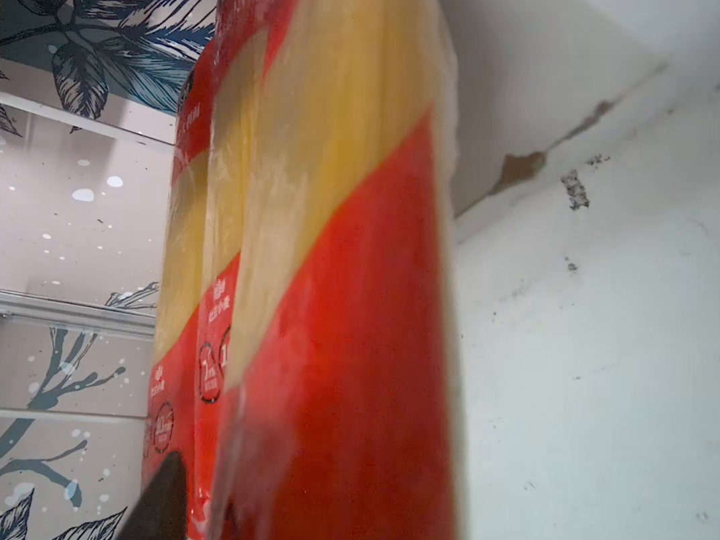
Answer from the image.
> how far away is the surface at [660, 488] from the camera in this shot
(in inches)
Around 9.2 in.
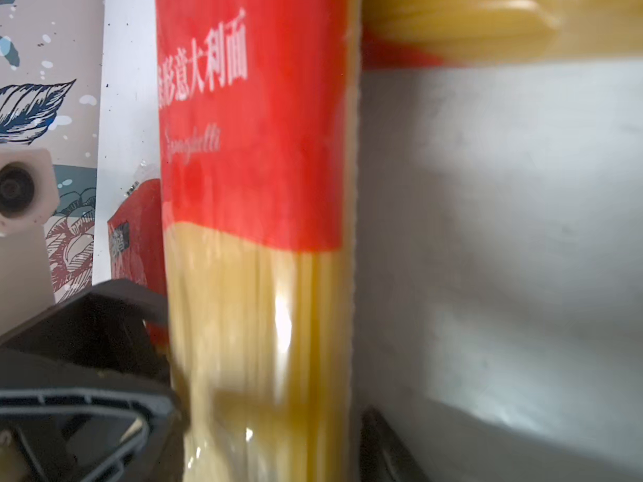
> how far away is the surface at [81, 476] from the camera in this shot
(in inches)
Around 4.6 in.
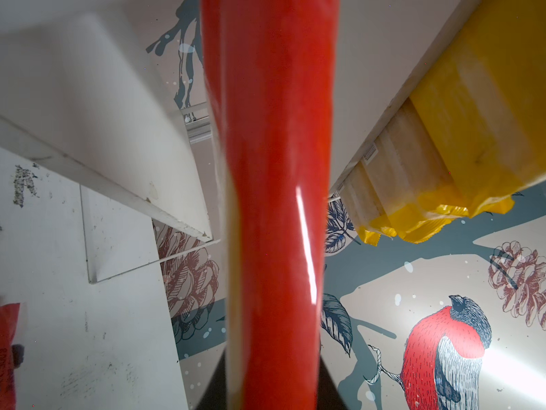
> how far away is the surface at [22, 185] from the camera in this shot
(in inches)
Around 9.4 in.
